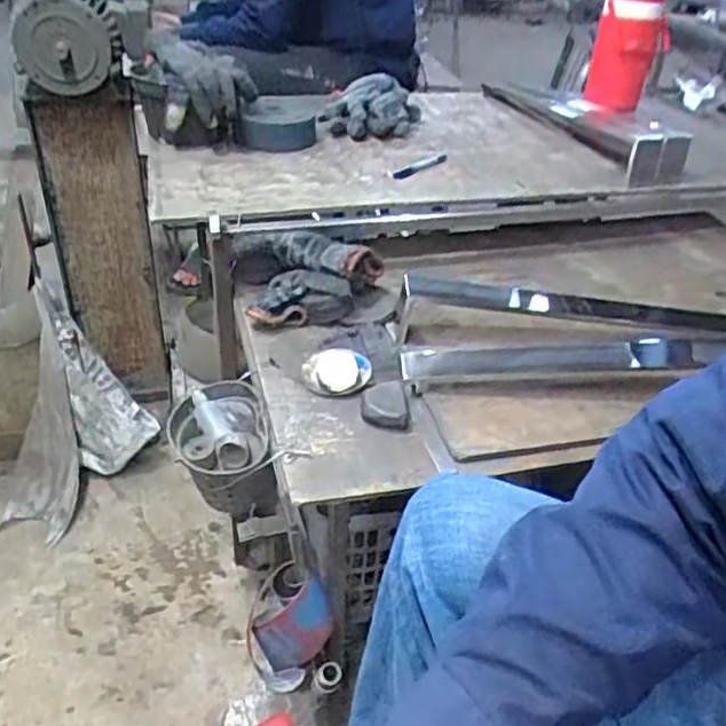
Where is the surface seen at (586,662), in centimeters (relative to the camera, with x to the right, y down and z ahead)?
(11.4, 15.3, 35.2)

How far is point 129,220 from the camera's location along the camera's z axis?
159.0cm

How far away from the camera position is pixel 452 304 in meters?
0.894

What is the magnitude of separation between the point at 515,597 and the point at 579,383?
52.4cm

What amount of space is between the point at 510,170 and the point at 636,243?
0.788 ft

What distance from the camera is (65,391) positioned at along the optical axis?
142.6 centimetres

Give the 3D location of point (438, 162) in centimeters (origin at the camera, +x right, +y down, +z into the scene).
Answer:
(12.7, -34.1, 117.5)

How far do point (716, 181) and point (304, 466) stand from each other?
89.6 centimetres

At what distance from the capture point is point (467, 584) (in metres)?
0.453

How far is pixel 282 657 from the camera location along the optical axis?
2.944 ft

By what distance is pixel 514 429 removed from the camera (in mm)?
781

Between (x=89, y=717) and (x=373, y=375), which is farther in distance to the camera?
(x=89, y=717)

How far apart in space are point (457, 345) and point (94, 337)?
115.6 centimetres

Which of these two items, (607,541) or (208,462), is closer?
(607,541)

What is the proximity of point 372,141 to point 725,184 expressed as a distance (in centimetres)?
60.4

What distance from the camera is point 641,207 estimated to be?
1140 mm

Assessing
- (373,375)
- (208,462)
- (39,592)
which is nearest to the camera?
(208,462)

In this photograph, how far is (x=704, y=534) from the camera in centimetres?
36.7

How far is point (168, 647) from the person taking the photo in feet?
3.998

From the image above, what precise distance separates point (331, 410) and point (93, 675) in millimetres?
734

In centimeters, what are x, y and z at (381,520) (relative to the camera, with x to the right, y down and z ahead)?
(2.5, 21.1, 92.9)

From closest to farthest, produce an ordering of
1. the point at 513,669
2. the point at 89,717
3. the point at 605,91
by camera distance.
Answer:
the point at 513,669
the point at 89,717
the point at 605,91

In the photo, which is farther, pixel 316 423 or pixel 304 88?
pixel 304 88
